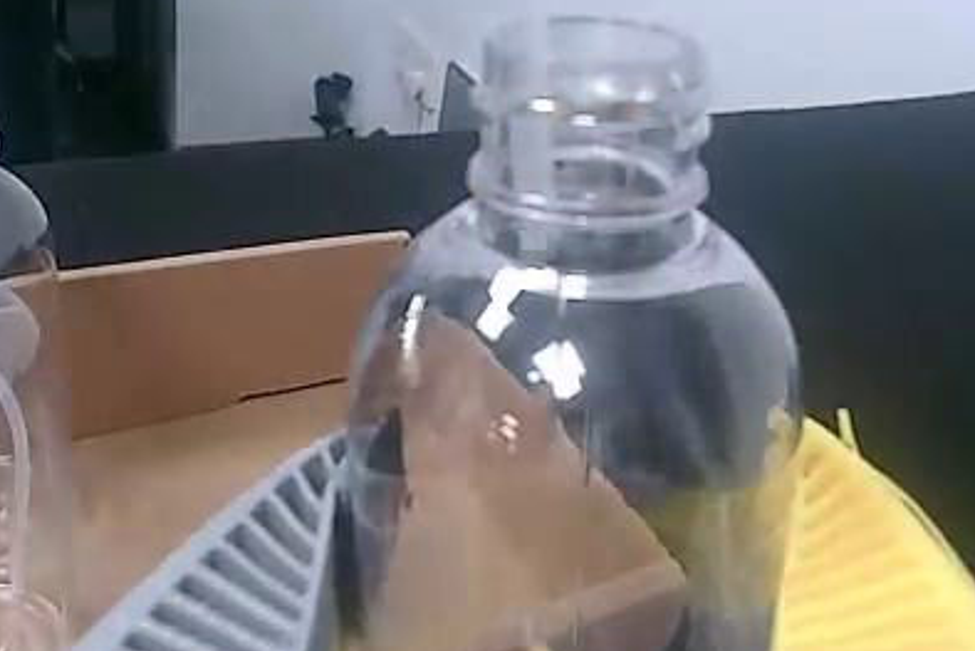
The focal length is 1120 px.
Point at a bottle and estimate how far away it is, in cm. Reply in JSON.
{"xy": [572, 431], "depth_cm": 9.5}
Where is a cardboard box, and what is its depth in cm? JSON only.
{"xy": [204, 362], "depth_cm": 36.9}
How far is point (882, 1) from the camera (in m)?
0.86
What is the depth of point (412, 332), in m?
0.10
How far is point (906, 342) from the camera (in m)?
0.47
